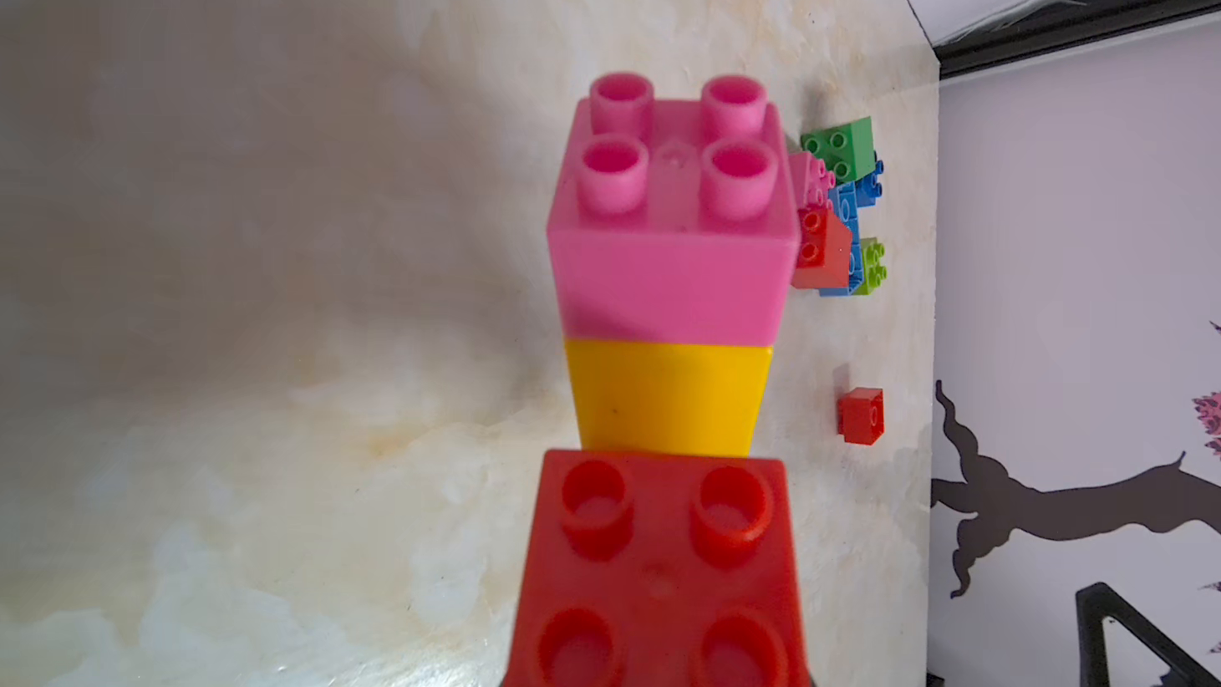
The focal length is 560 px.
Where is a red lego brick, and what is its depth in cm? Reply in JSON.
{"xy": [660, 669], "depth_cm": 6.2}
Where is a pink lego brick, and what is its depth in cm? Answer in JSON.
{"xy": [671, 231], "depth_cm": 6.8}
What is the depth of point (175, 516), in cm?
11.4
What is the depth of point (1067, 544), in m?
0.638
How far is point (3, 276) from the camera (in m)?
0.095
